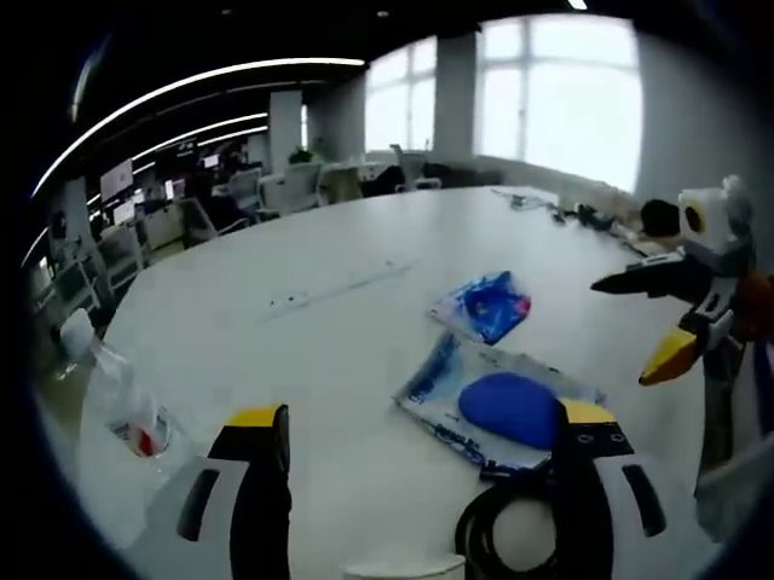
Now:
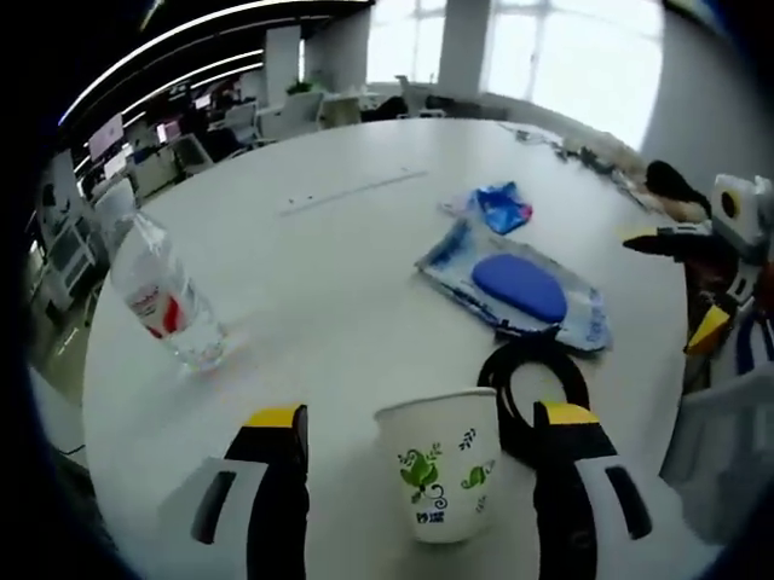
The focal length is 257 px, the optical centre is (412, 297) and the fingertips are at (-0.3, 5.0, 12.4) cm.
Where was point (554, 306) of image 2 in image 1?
[551, 429]
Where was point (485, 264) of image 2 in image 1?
[474, 388]
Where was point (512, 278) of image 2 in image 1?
[504, 402]
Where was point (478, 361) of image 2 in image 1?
[458, 509]
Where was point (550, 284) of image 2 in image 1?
[548, 401]
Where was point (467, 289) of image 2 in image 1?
[451, 424]
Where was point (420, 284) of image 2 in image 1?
[399, 419]
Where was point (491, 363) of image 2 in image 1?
[472, 509]
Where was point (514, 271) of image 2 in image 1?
[507, 392]
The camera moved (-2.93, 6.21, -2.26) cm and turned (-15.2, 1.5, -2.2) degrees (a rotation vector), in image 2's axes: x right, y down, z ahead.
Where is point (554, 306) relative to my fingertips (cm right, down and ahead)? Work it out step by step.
In image 1: (551, 429)
Lens distortion: too large to triangulate
Depth: about 23.7 cm
Right of the camera: about 14.7 cm
Down from the camera: about 0.9 cm
Offset = (right, down, depth) - fingertips = (14.7, 0.9, 23.7) - (-0.3, 5.0, 12.4) = (15.0, -4.1, 11.3) cm
If I closed now, would that point be between the fingertips? no
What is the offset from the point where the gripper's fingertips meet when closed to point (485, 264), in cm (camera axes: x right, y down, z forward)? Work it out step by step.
In image 1: (474, 388)
Lens distortion: too large to triangulate
Depth: about 26.8 cm
Right of the camera: about 7.9 cm
Down from the camera: about -3.6 cm
Offset = (right, down, depth) - fingertips = (7.9, -3.6, 26.8) - (-0.3, 5.0, 12.4) = (8.2, -8.6, 14.4) cm
If I closed now, would that point be between the fingertips? no
